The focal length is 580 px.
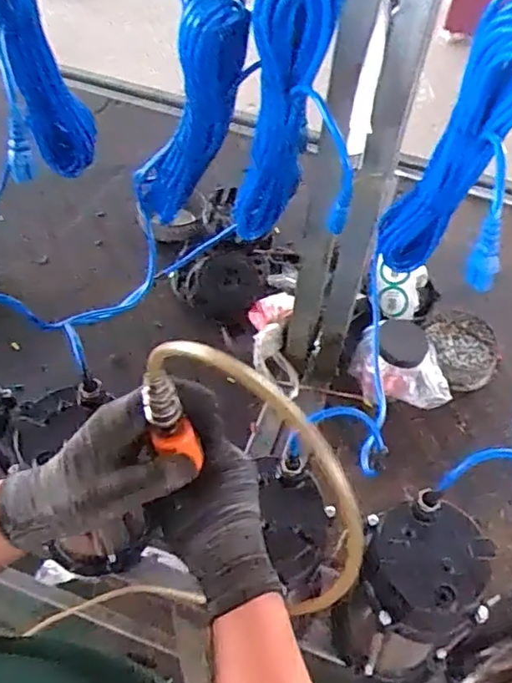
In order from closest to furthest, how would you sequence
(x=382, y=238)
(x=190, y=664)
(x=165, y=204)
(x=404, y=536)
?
1. (x=404, y=536)
2. (x=382, y=238)
3. (x=165, y=204)
4. (x=190, y=664)

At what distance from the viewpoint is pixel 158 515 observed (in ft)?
1.573

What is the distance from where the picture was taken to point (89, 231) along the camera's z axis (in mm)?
1192

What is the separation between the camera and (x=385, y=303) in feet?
3.402

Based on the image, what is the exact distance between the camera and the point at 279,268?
111.2cm

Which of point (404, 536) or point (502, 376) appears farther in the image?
point (502, 376)

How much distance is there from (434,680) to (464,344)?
512mm

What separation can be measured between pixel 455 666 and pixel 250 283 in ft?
2.084

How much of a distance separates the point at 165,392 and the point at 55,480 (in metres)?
0.110

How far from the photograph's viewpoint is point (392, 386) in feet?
2.949

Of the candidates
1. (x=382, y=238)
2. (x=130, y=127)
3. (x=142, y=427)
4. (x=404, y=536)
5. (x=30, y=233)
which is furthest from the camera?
(x=130, y=127)

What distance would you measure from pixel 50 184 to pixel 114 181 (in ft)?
0.410

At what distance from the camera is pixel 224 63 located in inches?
22.54

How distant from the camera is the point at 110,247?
3.908 feet

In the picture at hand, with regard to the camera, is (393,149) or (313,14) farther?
(393,149)

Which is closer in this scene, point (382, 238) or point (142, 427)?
point (142, 427)

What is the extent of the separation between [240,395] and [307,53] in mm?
550

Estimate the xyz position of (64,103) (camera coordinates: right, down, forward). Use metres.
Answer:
(-0.239, -0.298, 0.722)

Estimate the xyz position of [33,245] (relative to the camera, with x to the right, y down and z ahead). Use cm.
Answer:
(-43.7, -19.3, 116.9)

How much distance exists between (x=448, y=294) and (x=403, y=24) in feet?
2.124

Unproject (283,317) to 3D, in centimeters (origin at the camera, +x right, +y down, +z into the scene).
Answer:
(4.6, -4.1, 96.1)

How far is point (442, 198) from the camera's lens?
0.625 meters

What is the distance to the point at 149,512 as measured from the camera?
18.87 inches
